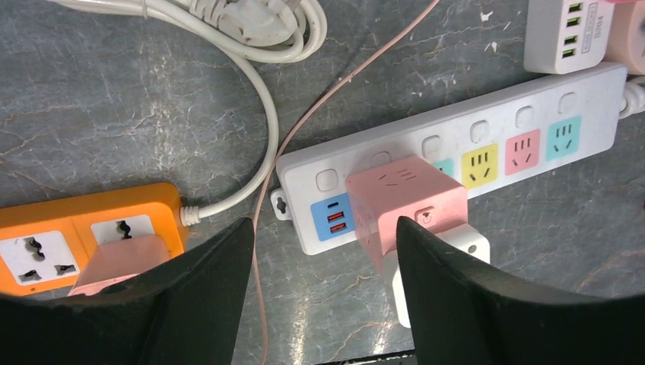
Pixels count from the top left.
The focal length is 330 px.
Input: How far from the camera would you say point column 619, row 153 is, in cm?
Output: About 35.3 centimetres.
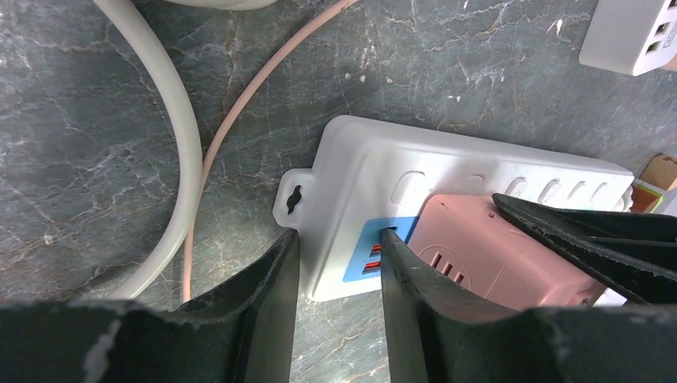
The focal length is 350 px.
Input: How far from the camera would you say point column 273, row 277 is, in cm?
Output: About 9.2 centimetres.
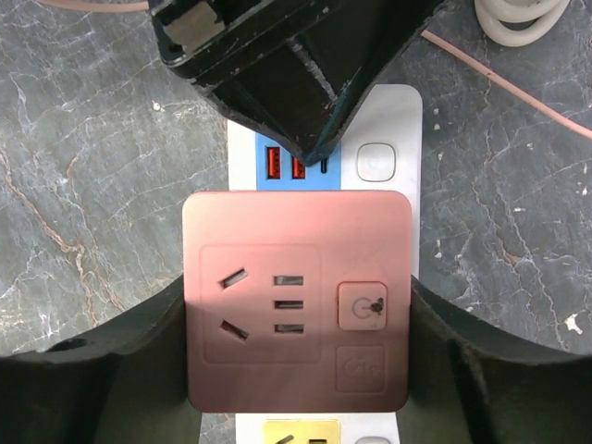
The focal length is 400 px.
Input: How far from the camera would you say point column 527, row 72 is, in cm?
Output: About 18.2 centimetres.
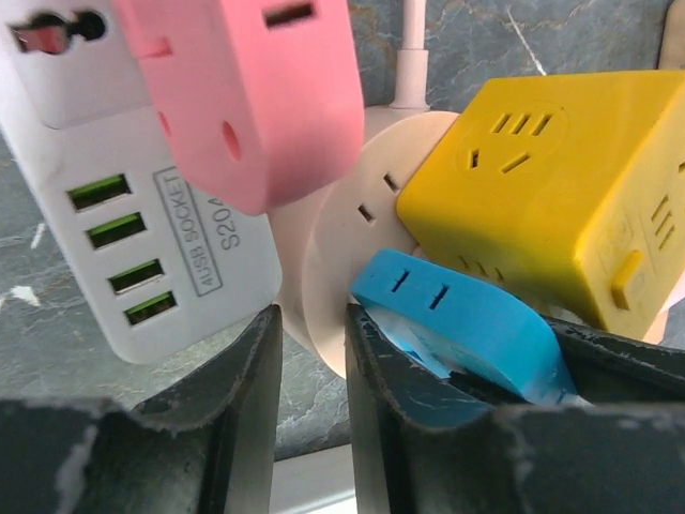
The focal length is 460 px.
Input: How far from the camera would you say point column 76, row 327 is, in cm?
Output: About 13.2 centimetres.
